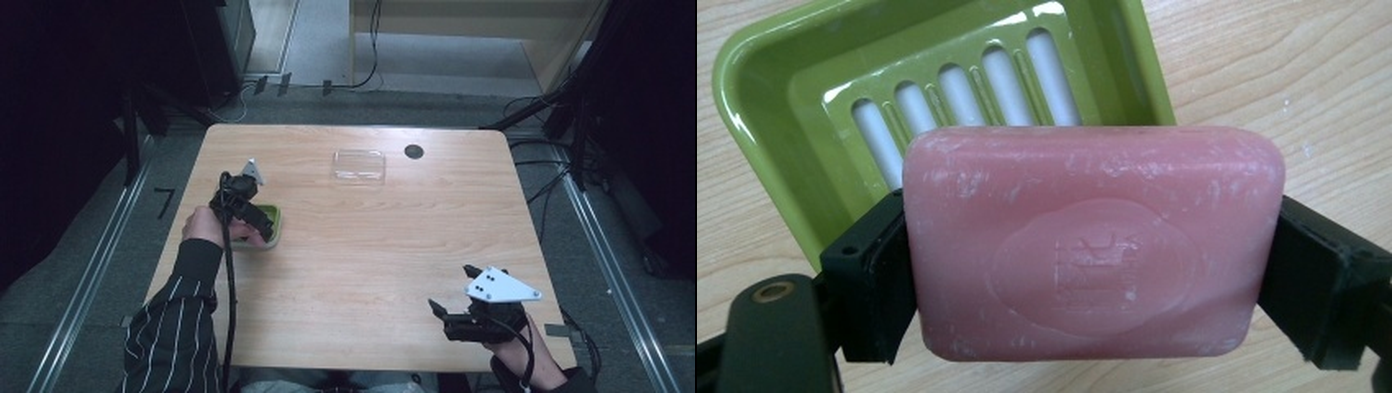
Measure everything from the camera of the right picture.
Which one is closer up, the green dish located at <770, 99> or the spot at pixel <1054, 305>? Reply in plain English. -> The closer one is the spot at pixel <1054, 305>.
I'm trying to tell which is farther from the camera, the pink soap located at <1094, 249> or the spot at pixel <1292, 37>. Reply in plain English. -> The more distant is the spot at pixel <1292, 37>.
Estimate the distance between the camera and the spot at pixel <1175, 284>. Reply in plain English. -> Roughly 0.072 m.
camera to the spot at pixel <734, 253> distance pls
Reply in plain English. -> I'd estimate 0.149 m.
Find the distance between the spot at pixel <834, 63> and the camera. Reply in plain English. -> 0.122 m, roughly.
